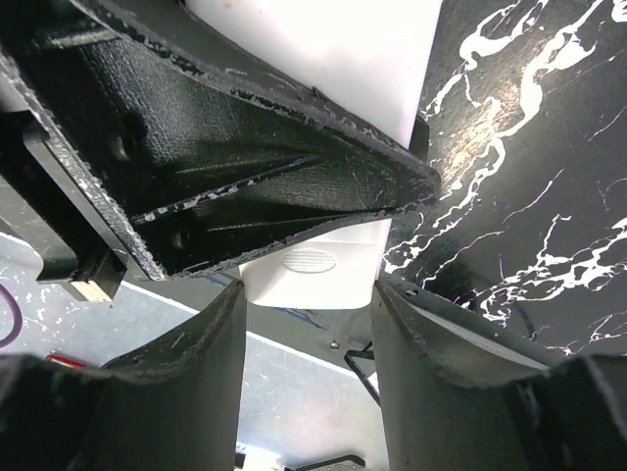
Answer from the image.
Input: How big is the depth gap between point <503, 235> and point <604, 75>?
1. 16.0 cm
2. 8.4 cm
3. 30.7 cm
4. 58.7 cm
Output: 2.
Input: From where this photo was taken, how far away is point <407, 399>?
1. 13.8 cm
2. 8.7 cm
Output: 2.
Input: How far away does point <394, 60> sit from the point where this was shot?
1. 4.8 cm
2. 8.4 cm
Output: 2.
Input: Using depth, how far is point <329, 146> from point <407, 399>?
1. 6.2 cm
2. 10.8 cm
Output: 1.
Input: Is point <84, 52> further back in the scene than point <158, 229>?
1. Yes
2. No
Output: 2.
Input: Camera-to-point <329, 146> range?
1. 5.1 cm
2. 9.3 cm
Output: 2.
